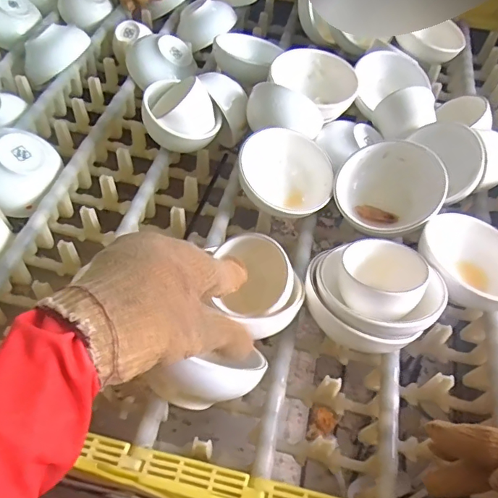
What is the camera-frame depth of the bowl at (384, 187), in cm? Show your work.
Opposite edges: (333, 188), (448, 188)
True span parallel to the image plane ~ 13.0 cm
Apparent span = 448 - 333 = 115 px
Focal length ~ 460 px
Distance = focal length * true span / apparent span = 460 * 13.0 / 115 = 52.0 cm
